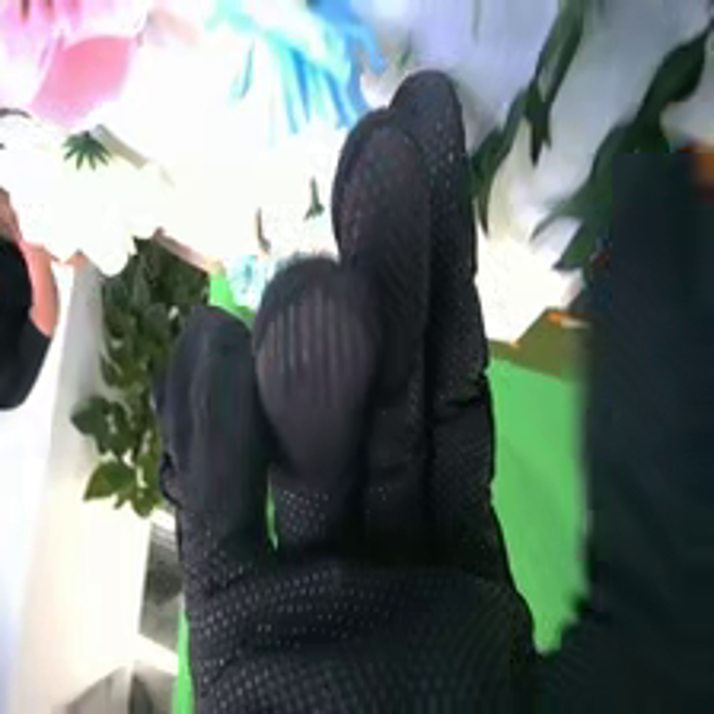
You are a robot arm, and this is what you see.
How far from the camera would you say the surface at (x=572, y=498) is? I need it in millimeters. About 1104 millimeters.
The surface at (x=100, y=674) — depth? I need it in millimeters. It's 2967 millimeters away.
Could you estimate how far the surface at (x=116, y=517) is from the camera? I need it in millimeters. 3008 millimeters from the camera.
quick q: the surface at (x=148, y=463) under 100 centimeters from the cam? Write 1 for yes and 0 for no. 0
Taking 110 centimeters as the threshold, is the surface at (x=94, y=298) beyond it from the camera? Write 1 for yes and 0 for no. 1
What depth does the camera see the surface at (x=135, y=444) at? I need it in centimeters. About 276.0 centimeters.
